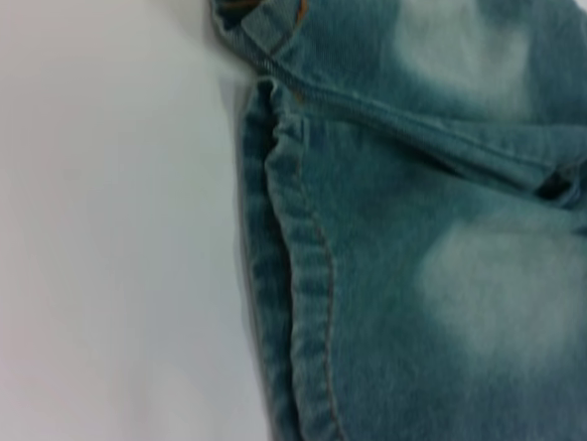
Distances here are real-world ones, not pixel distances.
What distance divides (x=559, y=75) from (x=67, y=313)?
1.242 ft

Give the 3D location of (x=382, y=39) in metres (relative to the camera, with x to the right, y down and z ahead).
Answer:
(0.039, -0.079, 0.266)

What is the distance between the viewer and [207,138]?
20.4 centimetres

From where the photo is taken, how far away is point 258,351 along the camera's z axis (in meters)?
0.193

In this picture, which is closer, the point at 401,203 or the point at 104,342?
the point at 104,342

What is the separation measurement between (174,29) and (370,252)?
10.9 centimetres

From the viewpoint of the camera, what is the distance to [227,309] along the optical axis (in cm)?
18.9

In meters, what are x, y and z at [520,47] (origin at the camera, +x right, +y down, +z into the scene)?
(0.149, -0.114, 0.401)

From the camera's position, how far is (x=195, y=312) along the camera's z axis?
0.181 m

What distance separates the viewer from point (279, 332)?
19.9cm

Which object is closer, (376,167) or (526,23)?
(376,167)

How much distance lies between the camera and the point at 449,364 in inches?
10.02

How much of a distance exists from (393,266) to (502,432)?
0.092m

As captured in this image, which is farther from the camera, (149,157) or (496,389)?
(496,389)

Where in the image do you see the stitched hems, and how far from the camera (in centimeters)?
(310, 307), 20.5 centimeters

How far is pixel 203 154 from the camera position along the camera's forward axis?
20.0cm

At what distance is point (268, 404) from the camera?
0.623 ft

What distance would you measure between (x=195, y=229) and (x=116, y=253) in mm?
28
